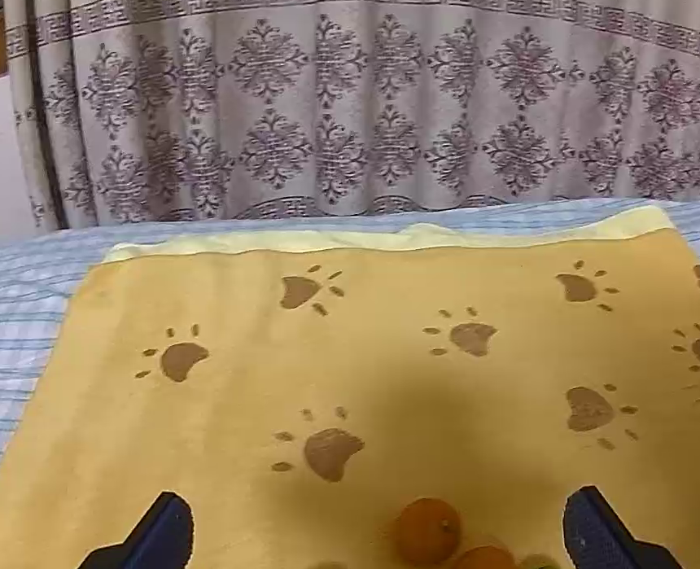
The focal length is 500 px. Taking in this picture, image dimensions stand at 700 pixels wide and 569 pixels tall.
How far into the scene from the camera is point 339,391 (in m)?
0.360

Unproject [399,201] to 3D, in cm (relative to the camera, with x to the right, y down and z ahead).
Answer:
(8.6, -14.8, 87.9)

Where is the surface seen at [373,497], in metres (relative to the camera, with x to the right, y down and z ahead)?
(0.013, 0.128, 0.283)

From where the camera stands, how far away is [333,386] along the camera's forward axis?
0.363 metres

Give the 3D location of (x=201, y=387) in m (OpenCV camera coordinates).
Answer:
(-0.114, 0.076, 0.364)

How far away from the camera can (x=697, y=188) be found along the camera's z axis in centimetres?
90.4

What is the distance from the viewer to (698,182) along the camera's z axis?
900 mm

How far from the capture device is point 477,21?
0.701 m

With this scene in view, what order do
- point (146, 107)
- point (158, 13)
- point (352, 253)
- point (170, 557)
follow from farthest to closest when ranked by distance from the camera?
point (146, 107) → point (158, 13) → point (352, 253) → point (170, 557)

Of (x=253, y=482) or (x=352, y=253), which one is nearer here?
(x=253, y=482)

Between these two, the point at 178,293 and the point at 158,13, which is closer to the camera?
the point at 178,293

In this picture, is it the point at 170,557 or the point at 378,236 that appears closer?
the point at 170,557

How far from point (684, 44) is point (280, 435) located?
3.047ft

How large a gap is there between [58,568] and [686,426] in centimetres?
44.0

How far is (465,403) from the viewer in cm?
34.6

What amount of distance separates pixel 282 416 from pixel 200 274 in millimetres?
193

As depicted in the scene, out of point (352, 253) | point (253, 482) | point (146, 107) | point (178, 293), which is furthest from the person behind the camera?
point (146, 107)

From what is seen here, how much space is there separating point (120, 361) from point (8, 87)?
69.6cm

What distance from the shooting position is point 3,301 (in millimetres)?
463

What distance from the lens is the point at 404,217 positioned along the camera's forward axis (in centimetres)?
60.6

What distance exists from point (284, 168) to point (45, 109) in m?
0.427

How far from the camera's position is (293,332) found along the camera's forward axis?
414 mm

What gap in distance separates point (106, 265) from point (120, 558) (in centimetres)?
46.9
